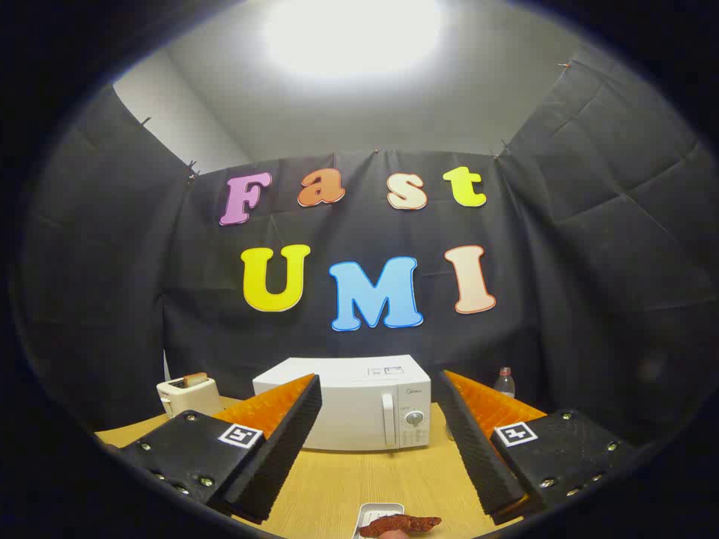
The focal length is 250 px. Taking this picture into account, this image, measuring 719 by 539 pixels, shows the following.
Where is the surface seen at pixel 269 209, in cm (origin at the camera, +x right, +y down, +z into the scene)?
(-43.3, -32.9, 109.6)

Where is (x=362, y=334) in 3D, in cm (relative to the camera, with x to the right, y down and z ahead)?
(0.7, 28.2, 90.4)

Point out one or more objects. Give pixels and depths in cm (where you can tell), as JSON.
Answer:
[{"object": "food", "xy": [398, 525]}, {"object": "toaster", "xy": [187, 393]}, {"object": "small tray", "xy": [368, 515]}, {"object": "microwave", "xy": [352, 404], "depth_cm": 44.7}]

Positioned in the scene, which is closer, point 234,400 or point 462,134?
point 234,400

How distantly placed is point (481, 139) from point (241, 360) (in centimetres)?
299.9

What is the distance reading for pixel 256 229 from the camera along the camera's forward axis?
3.486 feet

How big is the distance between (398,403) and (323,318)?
0.548 meters

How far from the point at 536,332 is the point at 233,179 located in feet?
5.447

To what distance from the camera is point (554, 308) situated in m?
0.635

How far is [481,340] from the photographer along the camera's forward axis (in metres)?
0.777

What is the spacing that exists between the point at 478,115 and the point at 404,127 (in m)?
0.816

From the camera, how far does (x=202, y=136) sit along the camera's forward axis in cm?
168.0

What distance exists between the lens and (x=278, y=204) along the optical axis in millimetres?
1103

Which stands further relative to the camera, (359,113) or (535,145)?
(359,113)

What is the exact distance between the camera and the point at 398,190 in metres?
1.069

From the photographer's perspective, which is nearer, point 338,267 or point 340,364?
point 340,364

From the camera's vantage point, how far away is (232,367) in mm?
849

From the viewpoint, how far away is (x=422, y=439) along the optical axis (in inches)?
16.57
